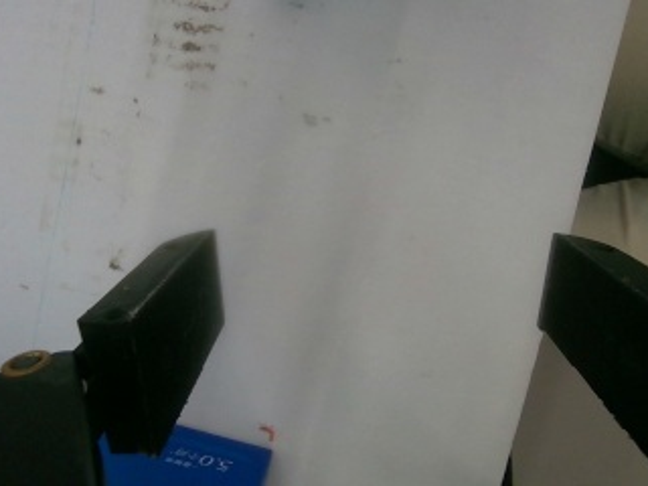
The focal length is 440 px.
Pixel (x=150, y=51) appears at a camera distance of 25.6 centimetres.
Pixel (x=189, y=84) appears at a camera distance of 25.6 centimetres.
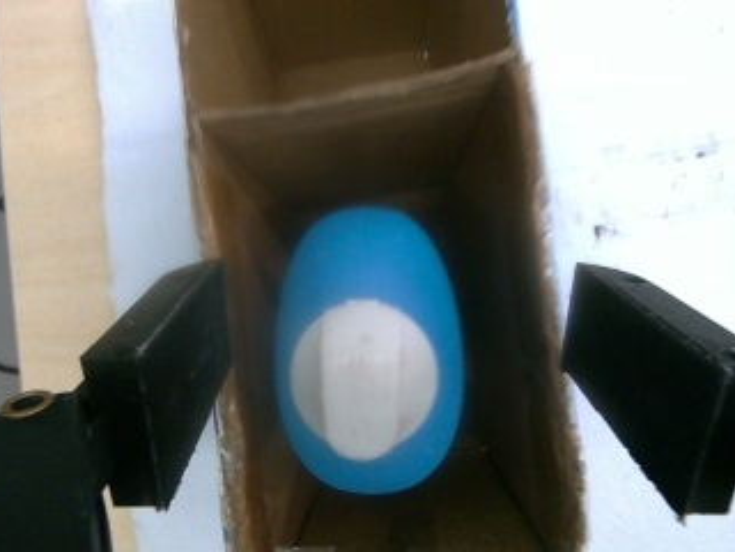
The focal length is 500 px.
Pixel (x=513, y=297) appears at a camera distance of 16.6 centimetres.
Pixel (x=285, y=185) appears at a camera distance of 20.9 centimetres.
